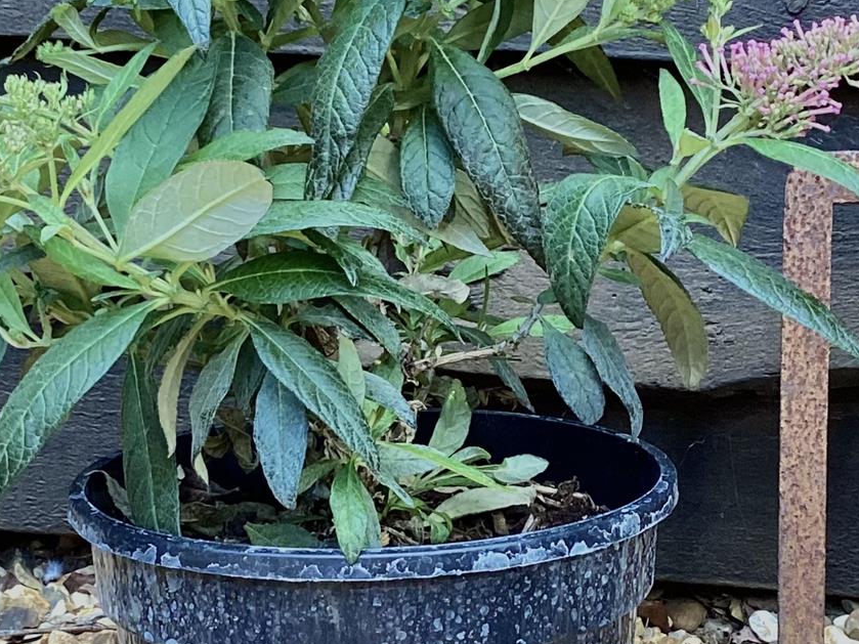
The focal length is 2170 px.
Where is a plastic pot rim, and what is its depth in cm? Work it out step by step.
Pixel: (389, 556)
Edge pixels: (79, 533), (671, 506)
Size in the image = sqrt((671 - 79)^2 + (533 - 506)^2) = 593 px
Physical size ≈ 18.9 cm
Distance = focal length * physical size / size in the image = 2170 * 18.9 / 593 = 69.2 cm
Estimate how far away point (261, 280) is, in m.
0.688
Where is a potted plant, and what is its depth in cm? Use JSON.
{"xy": [341, 275], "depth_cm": 69.1}
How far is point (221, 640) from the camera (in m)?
0.696
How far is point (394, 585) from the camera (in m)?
0.682
